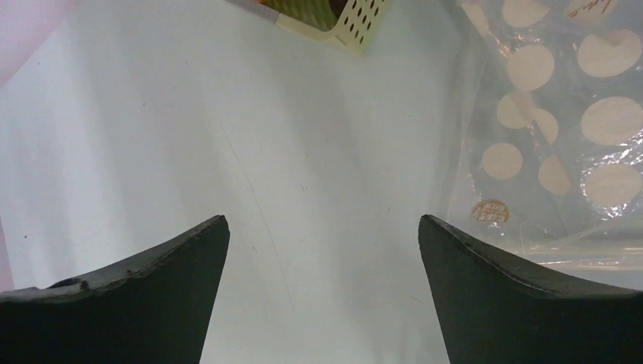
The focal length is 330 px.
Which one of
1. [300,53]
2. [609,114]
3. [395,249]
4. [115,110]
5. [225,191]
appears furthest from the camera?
[115,110]

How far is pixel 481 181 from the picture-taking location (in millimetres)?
301

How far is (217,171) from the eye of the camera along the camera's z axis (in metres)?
0.44

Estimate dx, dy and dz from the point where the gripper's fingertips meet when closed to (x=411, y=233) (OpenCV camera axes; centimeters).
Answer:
(8.9, 3.3, 18.1)

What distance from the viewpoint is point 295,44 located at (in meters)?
0.39

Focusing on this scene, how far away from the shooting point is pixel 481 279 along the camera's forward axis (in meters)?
0.09

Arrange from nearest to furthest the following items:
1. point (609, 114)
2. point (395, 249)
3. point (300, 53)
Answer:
point (609, 114) → point (395, 249) → point (300, 53)

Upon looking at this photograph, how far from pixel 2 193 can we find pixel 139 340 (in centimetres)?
91.6

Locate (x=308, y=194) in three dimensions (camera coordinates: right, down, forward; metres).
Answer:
(-0.018, 0.013, 0.380)

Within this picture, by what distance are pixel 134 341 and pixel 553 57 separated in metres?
0.34

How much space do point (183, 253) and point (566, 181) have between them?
303mm

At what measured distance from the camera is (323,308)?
14.75 inches

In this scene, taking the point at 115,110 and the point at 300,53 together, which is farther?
the point at 115,110

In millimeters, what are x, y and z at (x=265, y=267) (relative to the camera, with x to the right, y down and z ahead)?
(-73, 105, 409)

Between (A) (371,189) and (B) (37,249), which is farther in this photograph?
(B) (37,249)

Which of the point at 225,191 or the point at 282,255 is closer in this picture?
the point at 282,255

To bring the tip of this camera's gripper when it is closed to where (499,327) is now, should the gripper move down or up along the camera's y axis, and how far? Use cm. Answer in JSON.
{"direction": "down", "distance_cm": 1.9}

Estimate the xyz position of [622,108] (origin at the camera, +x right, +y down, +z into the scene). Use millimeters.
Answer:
(237, -59, 256)

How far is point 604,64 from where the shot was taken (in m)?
0.26

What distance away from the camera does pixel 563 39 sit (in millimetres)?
272

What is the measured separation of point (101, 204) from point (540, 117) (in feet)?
2.10

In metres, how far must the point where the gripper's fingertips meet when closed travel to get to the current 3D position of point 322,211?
0.22

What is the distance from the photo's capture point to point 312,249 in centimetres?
38.0

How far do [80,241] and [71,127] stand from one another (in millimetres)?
209

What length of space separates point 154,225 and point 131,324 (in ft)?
1.56

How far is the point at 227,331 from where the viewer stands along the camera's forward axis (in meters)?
0.44

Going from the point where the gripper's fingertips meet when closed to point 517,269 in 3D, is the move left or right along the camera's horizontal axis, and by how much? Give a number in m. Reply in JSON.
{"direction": "right", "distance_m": 0.051}
